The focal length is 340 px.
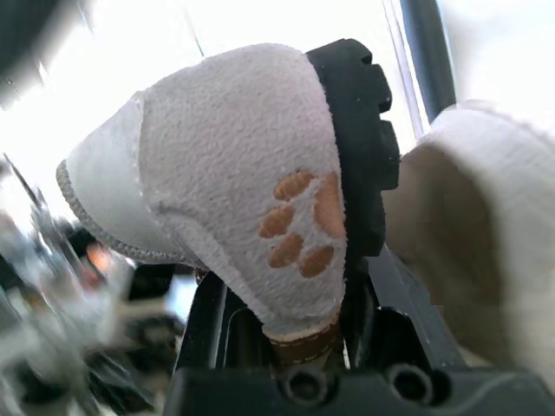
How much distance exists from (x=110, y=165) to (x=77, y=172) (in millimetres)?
11

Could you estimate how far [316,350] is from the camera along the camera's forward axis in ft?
0.226

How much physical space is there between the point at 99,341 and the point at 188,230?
0.258 meters

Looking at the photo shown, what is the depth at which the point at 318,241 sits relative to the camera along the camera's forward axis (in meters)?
0.060

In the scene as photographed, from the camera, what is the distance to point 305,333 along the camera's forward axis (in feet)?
0.215

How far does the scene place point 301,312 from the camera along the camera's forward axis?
63mm

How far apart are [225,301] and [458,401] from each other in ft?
0.148

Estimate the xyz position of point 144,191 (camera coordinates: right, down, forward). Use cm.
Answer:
(-2.4, -0.3, 6.1)

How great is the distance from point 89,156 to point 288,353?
0.182 ft

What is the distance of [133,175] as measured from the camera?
0.200 feet

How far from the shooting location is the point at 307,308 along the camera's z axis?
6.3cm

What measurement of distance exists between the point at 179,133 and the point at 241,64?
0.057 feet

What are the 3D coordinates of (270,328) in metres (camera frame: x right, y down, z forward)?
(-0.002, 0.023, 0.064)

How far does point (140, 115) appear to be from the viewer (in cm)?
6.3

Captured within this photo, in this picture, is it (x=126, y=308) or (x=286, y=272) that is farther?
(x=126, y=308)

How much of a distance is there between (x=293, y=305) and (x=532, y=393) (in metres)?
0.048

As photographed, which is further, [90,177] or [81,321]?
[81,321]

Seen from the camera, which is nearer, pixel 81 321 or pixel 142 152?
pixel 142 152

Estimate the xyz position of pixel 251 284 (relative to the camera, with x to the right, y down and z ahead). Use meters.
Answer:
(-0.005, 0.014, 0.061)

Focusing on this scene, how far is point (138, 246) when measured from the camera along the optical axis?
6.5cm

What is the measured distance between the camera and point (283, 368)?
71 millimetres
